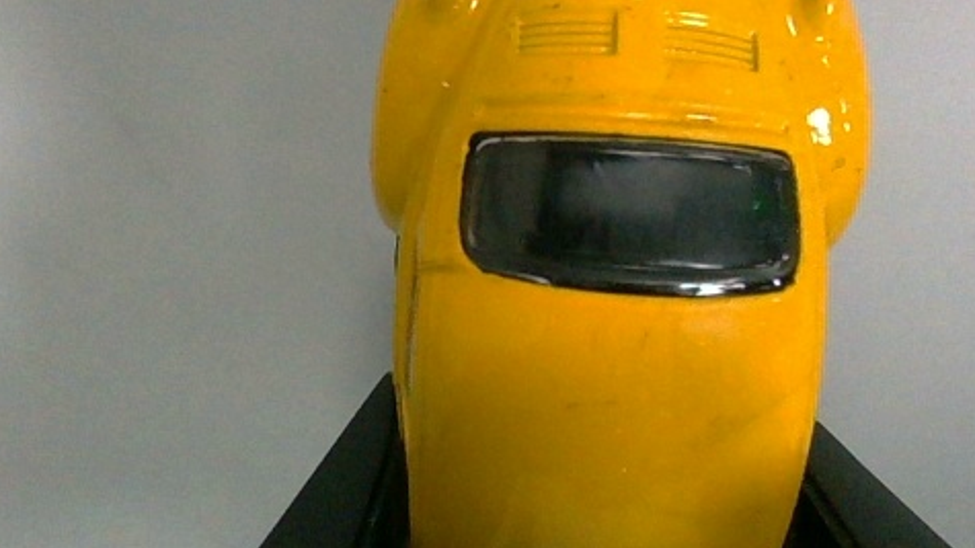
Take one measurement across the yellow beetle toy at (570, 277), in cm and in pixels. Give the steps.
Real size ~ 3.8 cm
Opposite edges: (397, 277), (828, 277)
Size in pixels = 828 - 397 = 431 px
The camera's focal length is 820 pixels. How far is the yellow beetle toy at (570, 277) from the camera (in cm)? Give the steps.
Distance = focal length * real size / size in pixels = 820 * 3.8 / 431 = 7.2 cm
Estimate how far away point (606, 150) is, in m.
0.07
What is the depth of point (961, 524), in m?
0.15
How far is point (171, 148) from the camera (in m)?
0.15
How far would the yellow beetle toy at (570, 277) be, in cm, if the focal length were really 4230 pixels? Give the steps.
Distance = focal length * real size / size in pixels = 4230 * 3.8 / 431 = 37.3 cm
